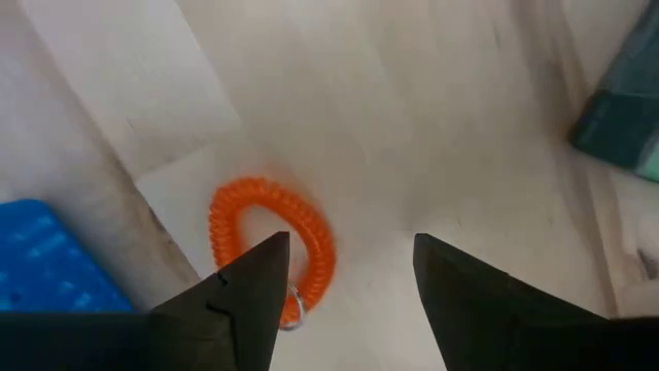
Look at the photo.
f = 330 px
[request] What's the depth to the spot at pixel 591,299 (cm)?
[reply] 11.9
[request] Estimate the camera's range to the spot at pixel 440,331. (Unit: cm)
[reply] 8.8
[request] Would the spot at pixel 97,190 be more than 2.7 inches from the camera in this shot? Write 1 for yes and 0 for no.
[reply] 1
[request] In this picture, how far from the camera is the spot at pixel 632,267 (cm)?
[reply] 11.4
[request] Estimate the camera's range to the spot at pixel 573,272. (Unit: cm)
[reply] 11.6
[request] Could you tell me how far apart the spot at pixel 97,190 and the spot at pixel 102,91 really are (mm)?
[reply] 36
